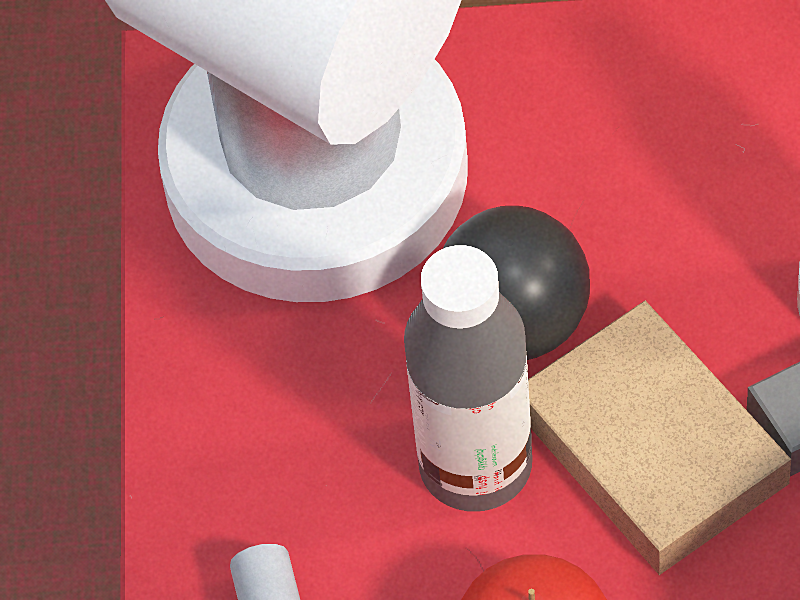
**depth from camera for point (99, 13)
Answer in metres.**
2.59 m

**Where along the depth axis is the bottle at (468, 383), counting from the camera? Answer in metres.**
1.37 m

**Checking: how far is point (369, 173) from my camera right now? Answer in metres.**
1.49 m

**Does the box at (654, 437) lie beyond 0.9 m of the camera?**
yep

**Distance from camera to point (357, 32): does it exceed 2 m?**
nope

